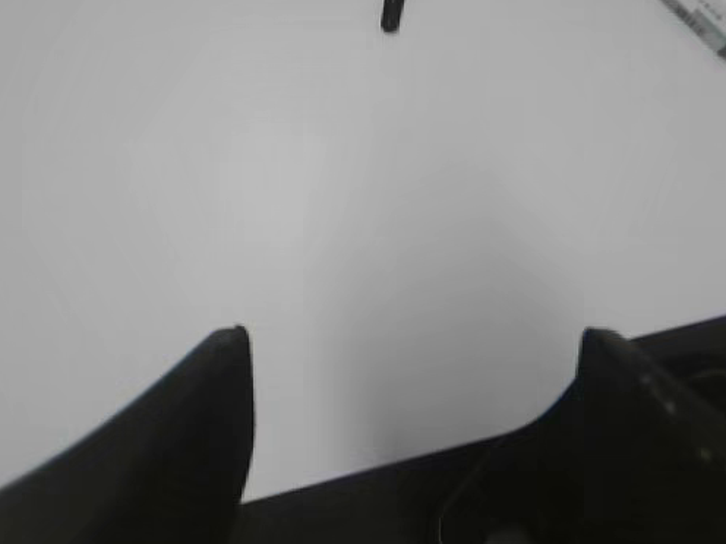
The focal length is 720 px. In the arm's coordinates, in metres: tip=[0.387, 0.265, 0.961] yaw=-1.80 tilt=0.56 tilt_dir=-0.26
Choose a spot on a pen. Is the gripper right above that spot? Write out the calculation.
Pen: at (394, 5)
Going straight down, the gripper lands at: (396, 355)
Gap right in the image ≈ -0.002 m
Gap up in the image ≈ 0.157 m
Image right, in the arm's axes = (cos(yaw), sin(yaw)) = (cos(-1.80), sin(-1.80)) = (-0.227, -0.974)
Image up, in the arm's axes = (-sin(yaw), cos(yaw)) = (0.974, -0.227)
Move = gap right × image right + gap up × image up = -0.002 × (-0.227, -0.974) + 0.157 × (0.974, -0.227) = (0.153, -0.034) m
Goal = tip + move = (0.387, 0.265) + (0.153, -0.034) = (0.540, 0.231) m
Length of the move = √(0.153² + (-0.034)²) = 0.157 m
Lined up (within 0.02 m)? 0.157 ≥ 0.02, so no
